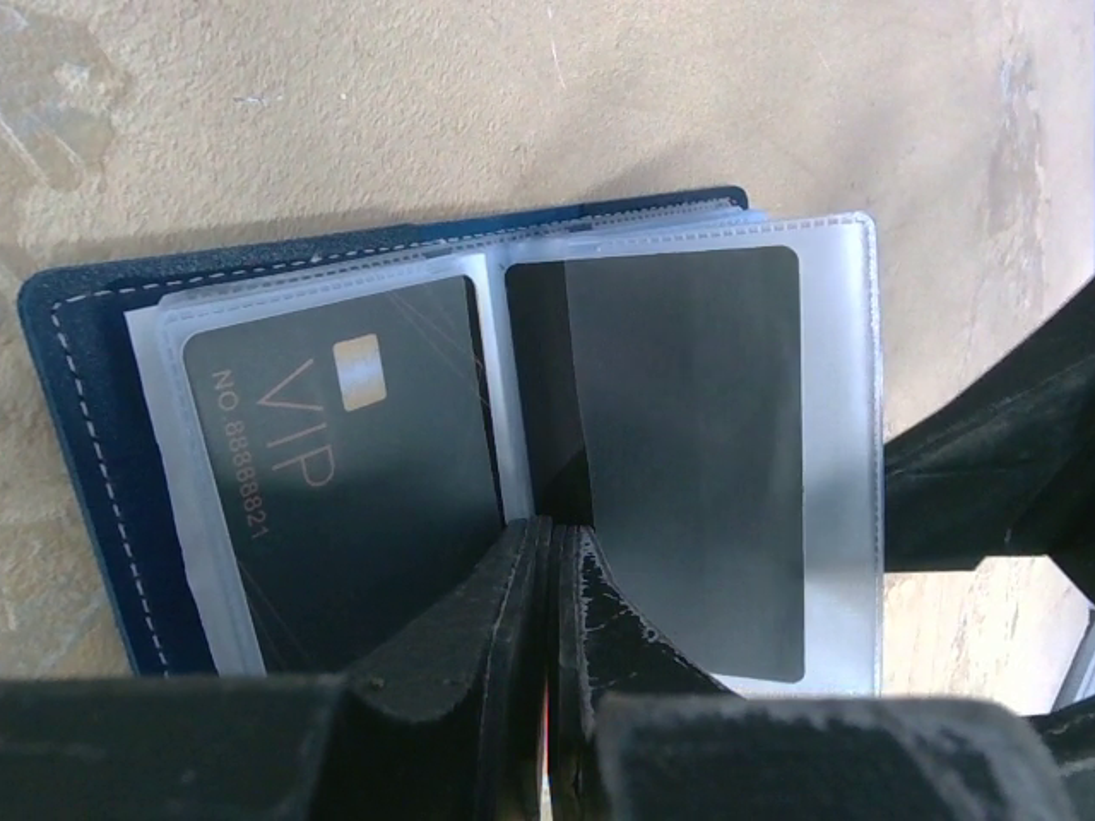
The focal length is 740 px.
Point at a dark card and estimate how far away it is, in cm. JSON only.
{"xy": [341, 394], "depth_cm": 11.5}
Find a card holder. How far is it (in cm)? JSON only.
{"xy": [79, 298], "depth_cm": 9.3}
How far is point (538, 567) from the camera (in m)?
0.119
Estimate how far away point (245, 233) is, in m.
0.113
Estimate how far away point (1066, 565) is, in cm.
16.6
